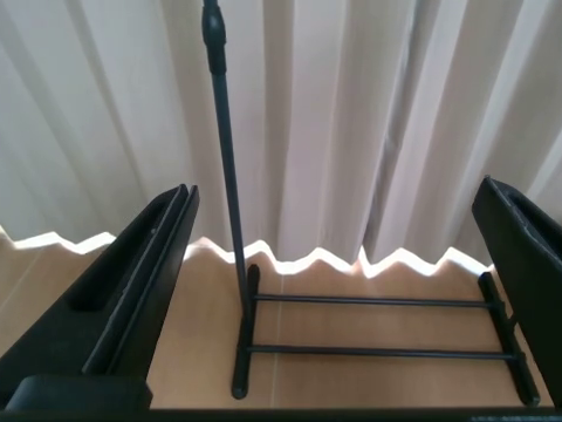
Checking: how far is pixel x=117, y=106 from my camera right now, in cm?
Approximately 95.2cm.
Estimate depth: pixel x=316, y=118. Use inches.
I'd say 37.0in.
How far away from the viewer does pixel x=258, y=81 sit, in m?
0.894m from the camera.
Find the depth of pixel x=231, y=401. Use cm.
Roughly 97.8cm.
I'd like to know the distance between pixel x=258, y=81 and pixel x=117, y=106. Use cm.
It's about 35.0cm.
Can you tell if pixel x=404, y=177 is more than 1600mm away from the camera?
No.
